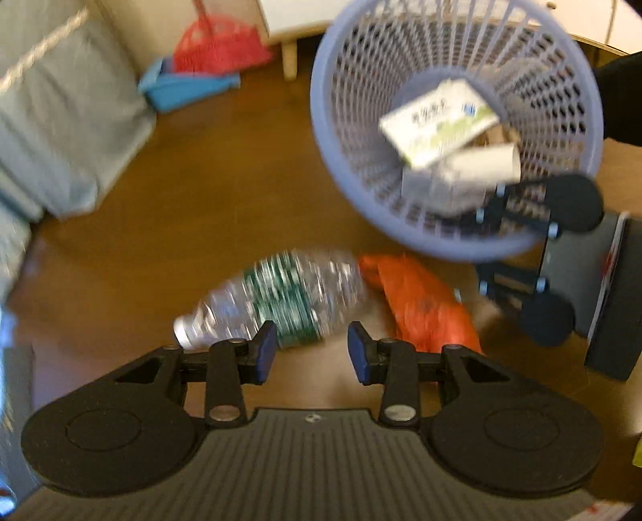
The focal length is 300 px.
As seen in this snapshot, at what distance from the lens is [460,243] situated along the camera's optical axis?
0.804 feet

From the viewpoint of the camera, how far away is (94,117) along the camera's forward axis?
1.496 ft

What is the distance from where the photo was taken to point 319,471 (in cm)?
4.4

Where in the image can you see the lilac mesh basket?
(321, 120)

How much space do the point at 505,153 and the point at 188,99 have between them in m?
0.70

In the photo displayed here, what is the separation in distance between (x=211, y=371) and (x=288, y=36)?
0.61 meters

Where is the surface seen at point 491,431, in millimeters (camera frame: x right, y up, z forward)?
(37, -37, 48)

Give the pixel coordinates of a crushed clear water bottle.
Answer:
[280, 301]

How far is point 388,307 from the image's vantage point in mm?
319

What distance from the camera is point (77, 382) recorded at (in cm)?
33.8

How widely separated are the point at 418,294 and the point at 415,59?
0.27m

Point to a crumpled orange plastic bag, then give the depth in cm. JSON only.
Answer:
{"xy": [421, 304], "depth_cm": 28.7}

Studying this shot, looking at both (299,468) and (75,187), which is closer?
(299,468)

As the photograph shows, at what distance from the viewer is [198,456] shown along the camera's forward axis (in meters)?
0.04

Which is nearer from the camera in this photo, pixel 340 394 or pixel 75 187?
pixel 340 394

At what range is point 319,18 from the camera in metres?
0.45

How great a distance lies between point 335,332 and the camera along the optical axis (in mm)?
316

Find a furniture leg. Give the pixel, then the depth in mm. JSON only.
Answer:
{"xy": [289, 60], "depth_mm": 543}

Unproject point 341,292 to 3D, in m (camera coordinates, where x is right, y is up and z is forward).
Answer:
(0.023, -0.036, 0.306)

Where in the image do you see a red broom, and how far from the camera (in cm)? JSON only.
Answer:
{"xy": [216, 43], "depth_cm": 55.7}

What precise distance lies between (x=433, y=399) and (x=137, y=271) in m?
0.44

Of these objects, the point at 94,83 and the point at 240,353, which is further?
the point at 94,83

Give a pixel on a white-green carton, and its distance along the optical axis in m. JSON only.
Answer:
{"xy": [437, 120], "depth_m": 0.277}
